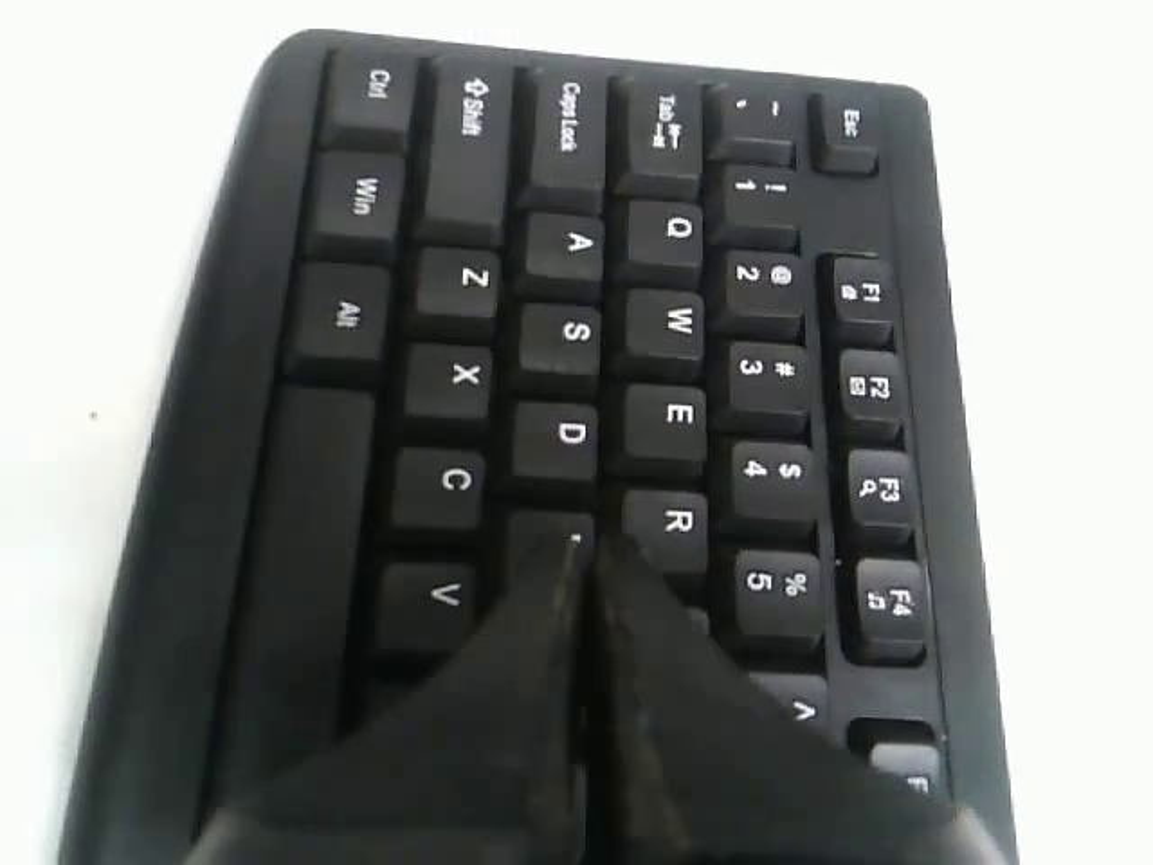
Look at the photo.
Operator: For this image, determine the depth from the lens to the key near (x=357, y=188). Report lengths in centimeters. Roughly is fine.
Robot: ~16 centimeters
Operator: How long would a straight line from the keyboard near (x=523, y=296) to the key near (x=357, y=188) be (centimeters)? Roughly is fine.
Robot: ~4 centimeters
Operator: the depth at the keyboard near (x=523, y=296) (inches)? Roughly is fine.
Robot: ~6 inches
